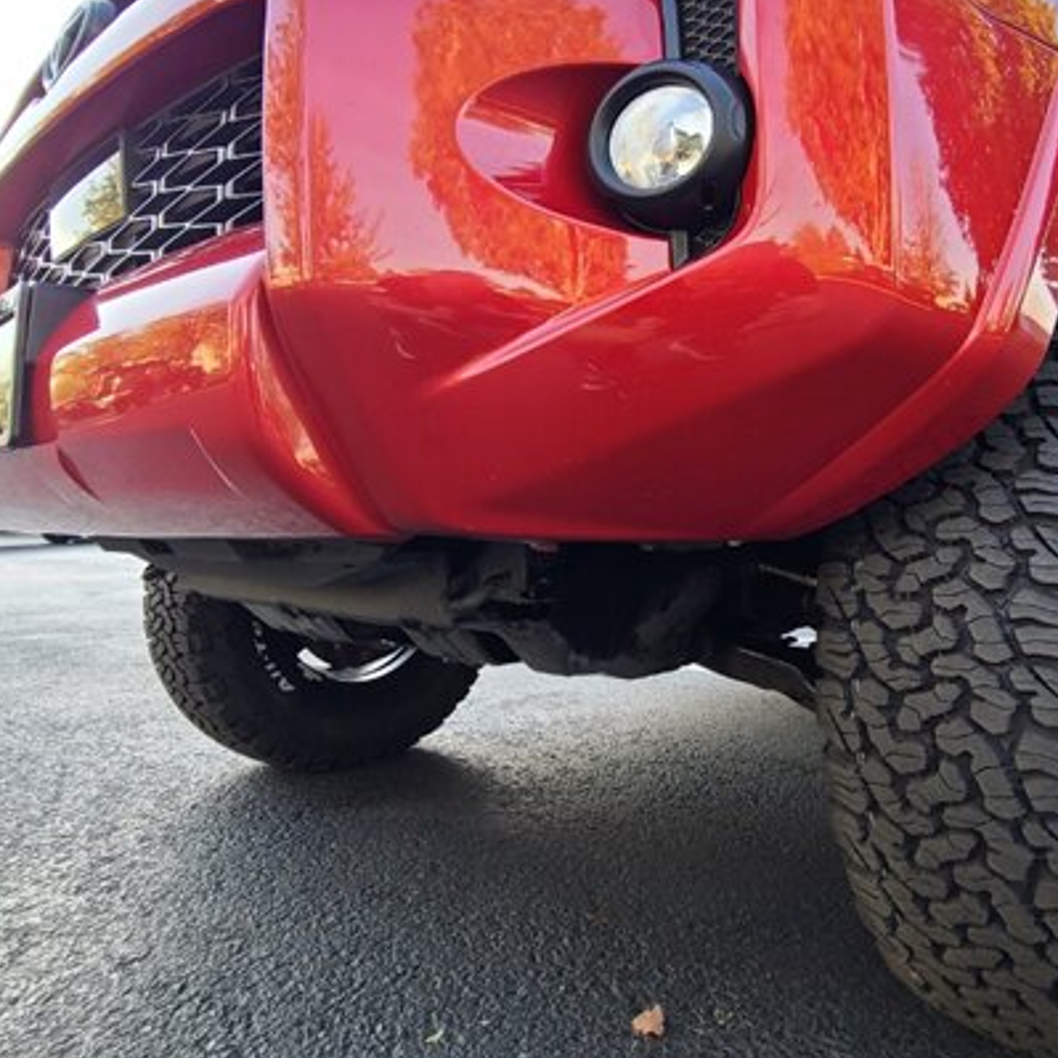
Input: Does the off-road tire at pixel column 1040, row 717 or the grille insert at pixel column 168, row 186 sit farther from the camera?
Output: The grille insert
